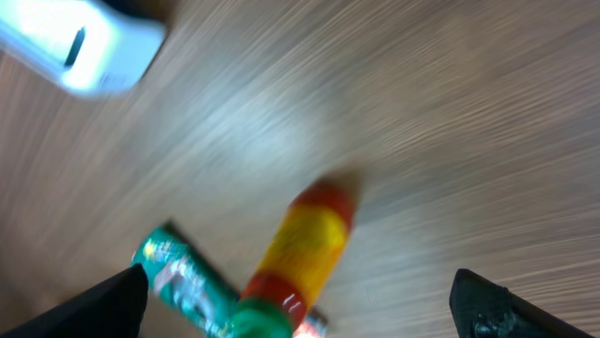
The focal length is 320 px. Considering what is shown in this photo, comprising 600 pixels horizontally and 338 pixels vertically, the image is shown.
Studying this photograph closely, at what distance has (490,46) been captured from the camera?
0.212 metres

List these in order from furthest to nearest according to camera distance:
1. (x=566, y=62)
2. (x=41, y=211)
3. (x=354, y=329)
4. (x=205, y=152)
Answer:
1. (x=41, y=211)
2. (x=354, y=329)
3. (x=205, y=152)
4. (x=566, y=62)

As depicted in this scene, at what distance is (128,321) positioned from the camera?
0.279ft

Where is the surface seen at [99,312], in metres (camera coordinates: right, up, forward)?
(-0.047, -0.033, 0.073)

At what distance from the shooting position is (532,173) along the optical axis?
0.236 metres

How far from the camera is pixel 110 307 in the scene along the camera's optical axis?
0.250ft

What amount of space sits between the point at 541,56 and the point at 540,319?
0.206 meters

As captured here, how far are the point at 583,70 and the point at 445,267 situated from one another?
0.624 ft

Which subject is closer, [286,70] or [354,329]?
[286,70]

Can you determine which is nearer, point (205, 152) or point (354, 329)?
point (205, 152)

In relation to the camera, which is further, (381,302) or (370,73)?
(381,302)

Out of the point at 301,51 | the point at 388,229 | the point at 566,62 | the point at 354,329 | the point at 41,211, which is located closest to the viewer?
the point at 566,62

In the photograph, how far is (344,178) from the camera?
0.971ft

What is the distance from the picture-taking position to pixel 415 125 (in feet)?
0.828

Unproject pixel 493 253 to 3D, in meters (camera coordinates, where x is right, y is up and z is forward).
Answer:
(0.170, -0.075, 0.275)

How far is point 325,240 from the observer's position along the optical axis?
0.247 metres

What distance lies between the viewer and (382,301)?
0.345 meters

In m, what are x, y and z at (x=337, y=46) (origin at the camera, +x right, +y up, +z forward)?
(0.029, 0.097, 0.247)

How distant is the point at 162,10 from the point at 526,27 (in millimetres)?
292

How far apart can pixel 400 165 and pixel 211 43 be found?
0.201 metres

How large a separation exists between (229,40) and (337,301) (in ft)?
0.998

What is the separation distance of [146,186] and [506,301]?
0.414 metres

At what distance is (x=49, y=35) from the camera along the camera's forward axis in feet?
0.841
